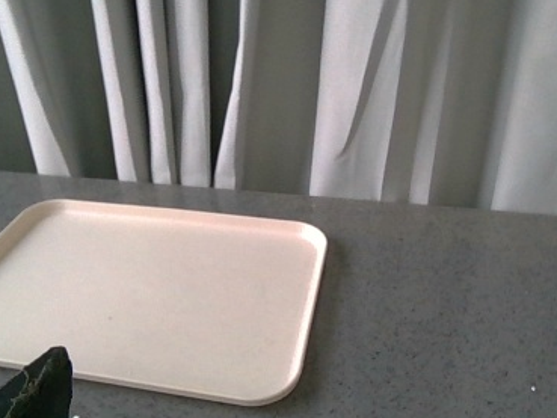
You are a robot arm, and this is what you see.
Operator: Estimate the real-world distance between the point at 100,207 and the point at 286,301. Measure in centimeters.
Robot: My estimate is 23.7 centimetres.
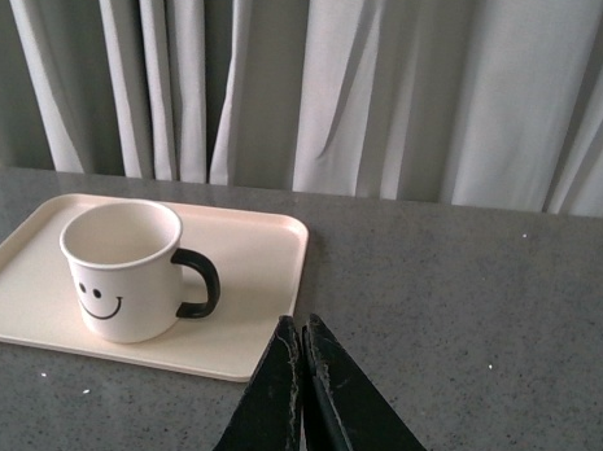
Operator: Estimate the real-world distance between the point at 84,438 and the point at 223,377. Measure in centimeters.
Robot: My estimate is 10.5 centimetres.
